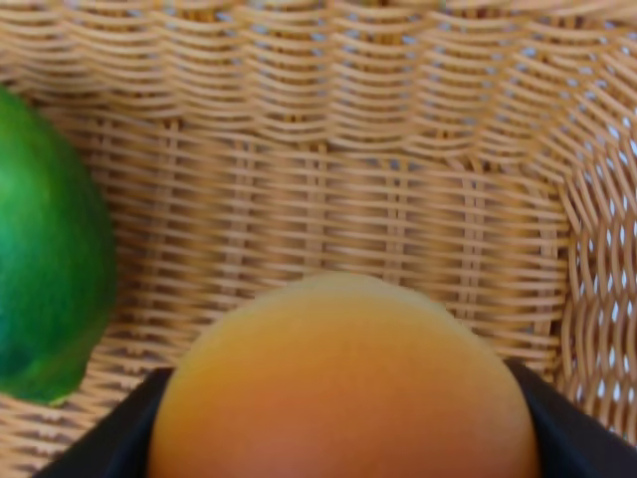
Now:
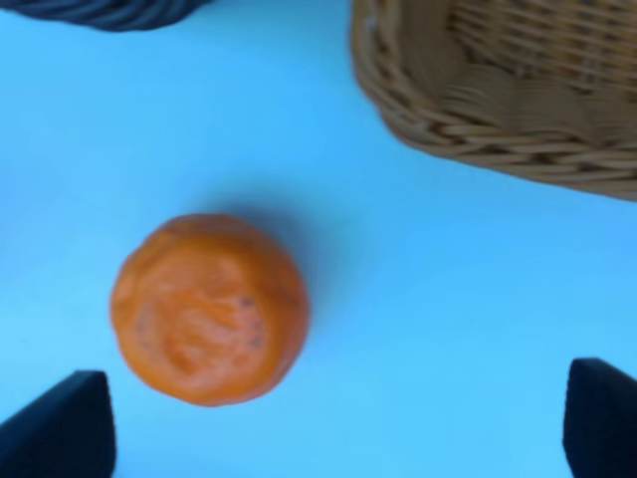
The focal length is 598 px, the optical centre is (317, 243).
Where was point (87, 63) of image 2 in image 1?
out of view
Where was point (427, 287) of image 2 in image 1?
out of view
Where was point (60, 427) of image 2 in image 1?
on the gripper
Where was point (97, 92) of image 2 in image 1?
out of view
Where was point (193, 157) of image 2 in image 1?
out of view
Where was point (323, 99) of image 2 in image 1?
out of view
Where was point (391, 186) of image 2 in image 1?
out of view
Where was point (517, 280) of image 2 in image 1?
out of view
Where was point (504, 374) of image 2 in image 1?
out of view
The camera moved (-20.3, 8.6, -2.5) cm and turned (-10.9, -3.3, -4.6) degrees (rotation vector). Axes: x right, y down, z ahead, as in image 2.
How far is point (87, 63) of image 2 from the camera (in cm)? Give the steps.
In image 1: out of view, so can't triangulate
Depth ~ 26.0 cm
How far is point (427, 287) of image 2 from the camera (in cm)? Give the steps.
In image 1: out of view, so can't triangulate
Depth ~ 26.2 cm
